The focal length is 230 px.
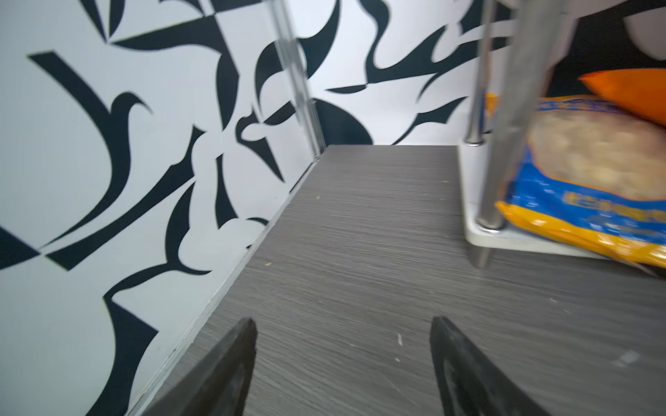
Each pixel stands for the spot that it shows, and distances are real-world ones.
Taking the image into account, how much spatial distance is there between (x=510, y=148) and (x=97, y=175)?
40.8 cm

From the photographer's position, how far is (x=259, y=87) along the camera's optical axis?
1.495ft

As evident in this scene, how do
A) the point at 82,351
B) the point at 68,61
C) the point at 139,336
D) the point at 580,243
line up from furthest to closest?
the point at 139,336 → the point at 82,351 → the point at 68,61 → the point at 580,243

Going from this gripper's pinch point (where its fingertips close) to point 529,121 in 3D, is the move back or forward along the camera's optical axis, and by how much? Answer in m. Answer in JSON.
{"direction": "forward", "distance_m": 0.071}

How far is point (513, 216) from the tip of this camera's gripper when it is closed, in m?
0.185

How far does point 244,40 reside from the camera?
413 millimetres

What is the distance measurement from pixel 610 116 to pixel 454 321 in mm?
270

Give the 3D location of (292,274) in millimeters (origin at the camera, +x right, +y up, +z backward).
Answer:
(-69, -101, -329)

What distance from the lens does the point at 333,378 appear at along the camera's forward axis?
0.227m

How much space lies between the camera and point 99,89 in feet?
0.819

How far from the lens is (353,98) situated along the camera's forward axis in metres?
0.534

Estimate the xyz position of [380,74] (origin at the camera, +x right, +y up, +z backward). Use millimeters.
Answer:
(80, 242, -482)

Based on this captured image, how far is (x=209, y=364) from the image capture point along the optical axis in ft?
0.219

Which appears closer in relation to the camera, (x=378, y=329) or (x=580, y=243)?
(x=580, y=243)

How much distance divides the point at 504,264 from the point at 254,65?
501 millimetres

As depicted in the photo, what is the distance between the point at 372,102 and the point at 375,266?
0.357 meters

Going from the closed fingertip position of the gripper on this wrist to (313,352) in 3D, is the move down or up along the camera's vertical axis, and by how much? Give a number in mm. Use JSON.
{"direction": "down", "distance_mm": 102}

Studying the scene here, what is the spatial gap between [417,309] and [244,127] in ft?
1.299

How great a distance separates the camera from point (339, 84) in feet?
1.717

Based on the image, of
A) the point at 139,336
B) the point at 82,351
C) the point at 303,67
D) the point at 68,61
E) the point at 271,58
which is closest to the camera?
the point at 68,61

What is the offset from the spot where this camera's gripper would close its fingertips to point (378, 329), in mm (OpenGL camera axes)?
(41, -81, -157)

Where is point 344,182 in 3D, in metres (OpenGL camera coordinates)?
(0.007, 0.031, -0.464)

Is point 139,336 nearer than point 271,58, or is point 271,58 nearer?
point 139,336

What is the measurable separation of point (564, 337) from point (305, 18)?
59.3 centimetres

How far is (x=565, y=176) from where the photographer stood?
0.209 m

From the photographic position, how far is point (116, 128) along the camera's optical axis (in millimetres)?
266

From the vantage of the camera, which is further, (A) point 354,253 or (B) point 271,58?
(B) point 271,58
